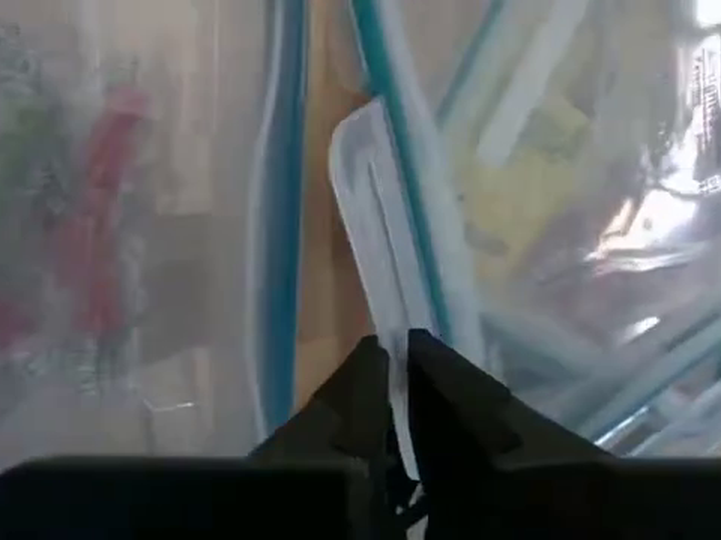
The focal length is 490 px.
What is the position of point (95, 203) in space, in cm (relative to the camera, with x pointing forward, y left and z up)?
(15.8, 8.7, 2.2)

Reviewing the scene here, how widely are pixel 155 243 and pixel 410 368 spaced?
0.113m

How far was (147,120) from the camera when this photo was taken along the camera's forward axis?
16.1 cm

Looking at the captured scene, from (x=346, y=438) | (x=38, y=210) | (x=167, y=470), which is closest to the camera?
(x=167, y=470)

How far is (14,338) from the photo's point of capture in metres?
0.155

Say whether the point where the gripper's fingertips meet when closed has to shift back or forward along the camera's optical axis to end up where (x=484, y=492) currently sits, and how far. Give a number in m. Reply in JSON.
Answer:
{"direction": "back", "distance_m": 0.048}

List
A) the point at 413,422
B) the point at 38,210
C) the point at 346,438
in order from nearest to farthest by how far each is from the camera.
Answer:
the point at 346,438 < the point at 413,422 < the point at 38,210

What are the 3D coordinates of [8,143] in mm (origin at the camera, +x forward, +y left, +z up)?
(146, 107, 39)

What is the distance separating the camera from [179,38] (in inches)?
6.36

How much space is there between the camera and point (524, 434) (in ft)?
0.203

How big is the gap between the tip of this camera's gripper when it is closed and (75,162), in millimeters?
122

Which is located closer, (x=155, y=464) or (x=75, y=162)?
(x=155, y=464)

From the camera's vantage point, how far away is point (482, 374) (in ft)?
0.263

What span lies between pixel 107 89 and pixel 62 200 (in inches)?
1.52

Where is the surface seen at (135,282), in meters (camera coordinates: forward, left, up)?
(0.167, 0.078, -0.004)

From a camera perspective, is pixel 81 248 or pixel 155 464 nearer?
pixel 155 464

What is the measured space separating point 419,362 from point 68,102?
139 mm

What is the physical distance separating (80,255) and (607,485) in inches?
6.55

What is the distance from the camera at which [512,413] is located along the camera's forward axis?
0.067 metres

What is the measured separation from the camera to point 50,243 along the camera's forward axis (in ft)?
0.508

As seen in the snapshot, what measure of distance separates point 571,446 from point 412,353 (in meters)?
0.038

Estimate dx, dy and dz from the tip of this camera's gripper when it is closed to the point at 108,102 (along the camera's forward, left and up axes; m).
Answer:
(0.046, 0.090, 0.073)

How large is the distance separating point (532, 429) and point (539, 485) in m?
0.016

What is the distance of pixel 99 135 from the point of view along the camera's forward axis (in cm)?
15.6

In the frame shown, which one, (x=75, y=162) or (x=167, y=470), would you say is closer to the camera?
(x=167, y=470)

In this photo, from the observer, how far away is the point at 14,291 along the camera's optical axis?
0.501ft
